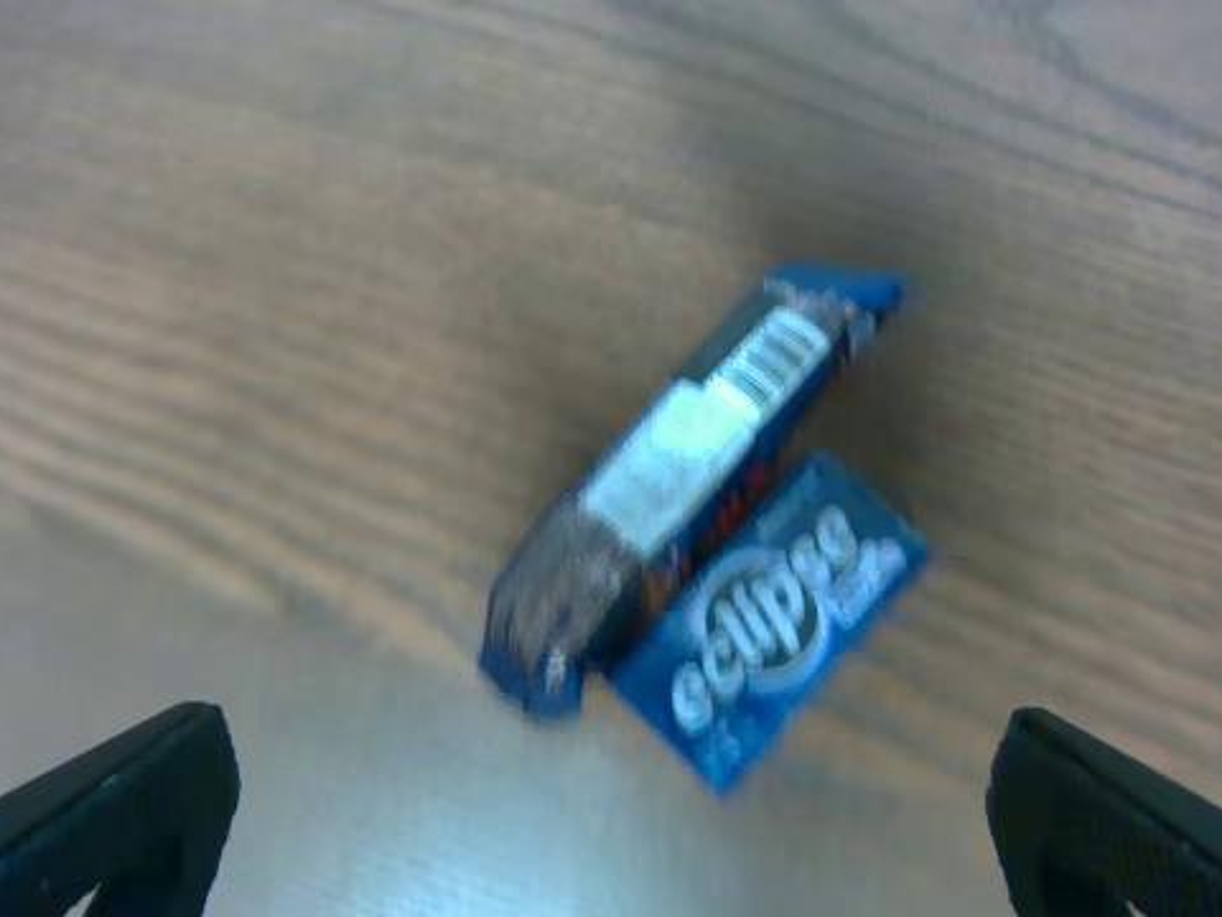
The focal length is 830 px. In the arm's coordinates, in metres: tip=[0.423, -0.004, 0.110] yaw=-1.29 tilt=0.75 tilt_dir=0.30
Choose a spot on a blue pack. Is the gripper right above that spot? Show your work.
Blue pack: at (785, 599)
Spot straight below the gripper: (610, 733)
Offset right in the image ≈ 0.041 m
Offset up in the image ≈ 0.030 m
Image right, in the arm's axes = (cos(yaw), sin(yaw)) = (cos(-1.29), sin(-1.29)) = (0.277, -0.961)
Image up, in the arm's axes = (-sin(yaw), cos(yaw)) = (0.961, 0.277)
Move = offset right × image right + offset up × image up = 0.041 × (0.277, -0.961) + 0.030 × (0.961, 0.277) = (0.040, -0.031) m
Goal = tip + move = (0.423, -0.004) + (0.040, -0.031) = (0.463, -0.035) m
Length of the move = √(0.040² + (-0.031)²) = 0.051 m
Lined up (within 0.02 m)? 0.051 ≥ 0.02, so no
